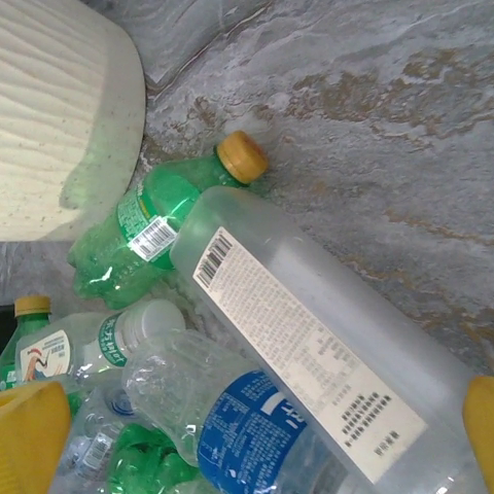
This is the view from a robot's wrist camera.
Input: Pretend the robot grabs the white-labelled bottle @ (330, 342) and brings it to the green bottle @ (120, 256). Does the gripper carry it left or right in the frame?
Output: left
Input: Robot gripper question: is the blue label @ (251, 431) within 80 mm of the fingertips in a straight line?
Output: no
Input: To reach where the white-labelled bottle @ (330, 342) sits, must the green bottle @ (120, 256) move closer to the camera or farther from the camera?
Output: closer
